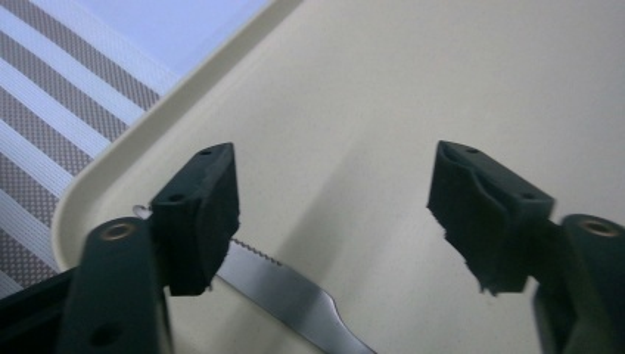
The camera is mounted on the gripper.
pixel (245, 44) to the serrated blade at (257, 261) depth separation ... 32 mm
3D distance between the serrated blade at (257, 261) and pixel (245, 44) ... 117 mm
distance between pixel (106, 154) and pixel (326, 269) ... 111 mm
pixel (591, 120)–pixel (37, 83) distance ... 320 mm
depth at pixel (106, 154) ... 141 mm
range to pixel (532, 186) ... 78 mm
